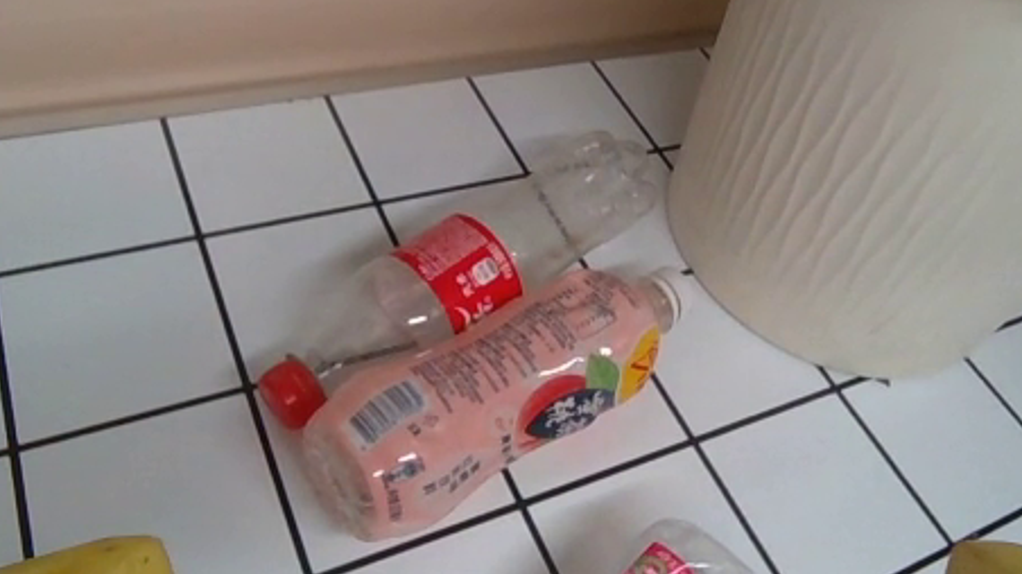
**What's the 3D distance the ribbed cream bin at (923, 127) to the pink bottle at (426, 423)? A rough figure will do.**
~0.24 m

**depth from camera for the pink bottle at (426, 423)
A rough figure will do.**
~0.36 m

**0.04 m: is the pink bottle at (426, 423) wider than that? Write 1 for yes and 0 for no.**
1

